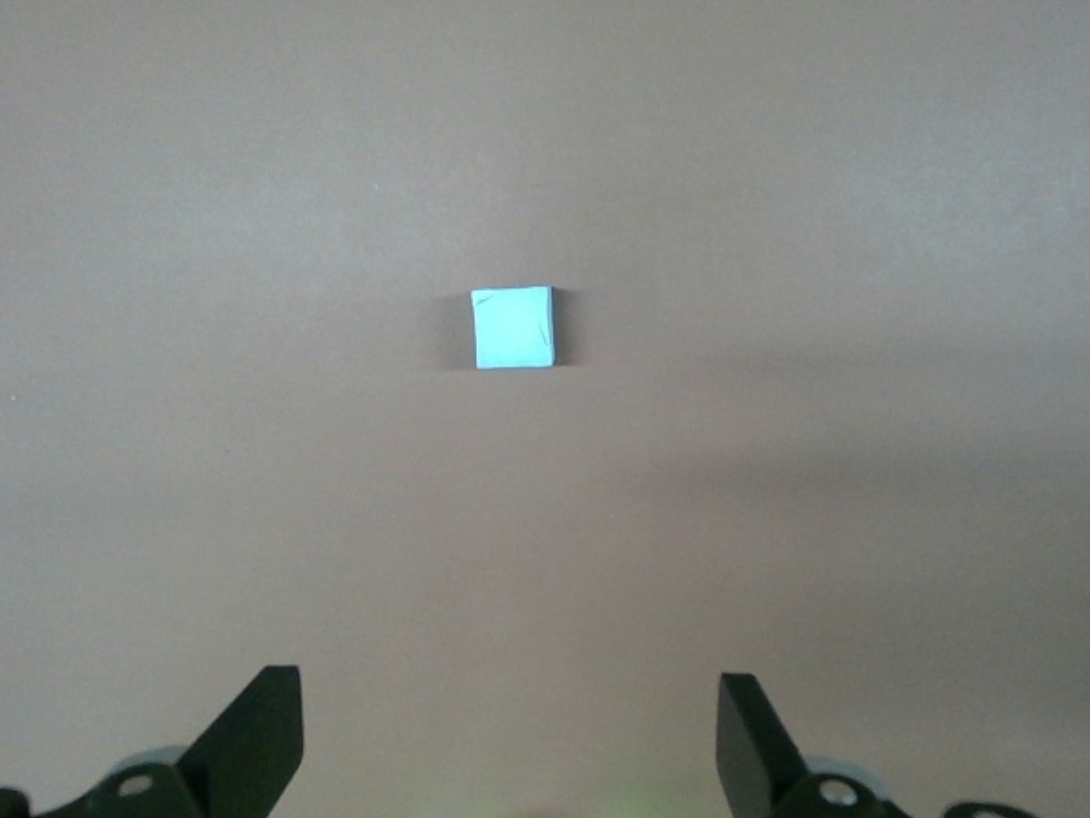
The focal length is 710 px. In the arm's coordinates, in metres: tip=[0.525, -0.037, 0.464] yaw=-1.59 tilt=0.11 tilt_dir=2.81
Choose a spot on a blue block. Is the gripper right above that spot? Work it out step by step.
Blue block: at (515, 318)
Going straight down, the gripper lands at: (561, 416)
Gap right in the picture ≈ -0.032 m
Gap up in the picture ≈ 0.086 m
Picture right, in the arm's axes = (cos(yaw), sin(yaw)) = (cos(-1.59), sin(-1.59)) = (-0.019, -1.000)
Picture up, in the arm's axes = (-sin(yaw), cos(yaw)) = (1.000, -0.019)
Move = gap right × picture right + gap up × picture up = -0.032 × (-0.019, -1.000) + 0.086 × (1.000, -0.019) = (0.087, 0.030) m
New position = tip + move = (0.525, -0.037) + (0.087, 0.030) = (0.612, -0.007) m
Distance to move = √(0.087² + 0.030²) = 0.092 m
Lined up (within 0.02 m)? 0.092 ≥ 0.02, so no
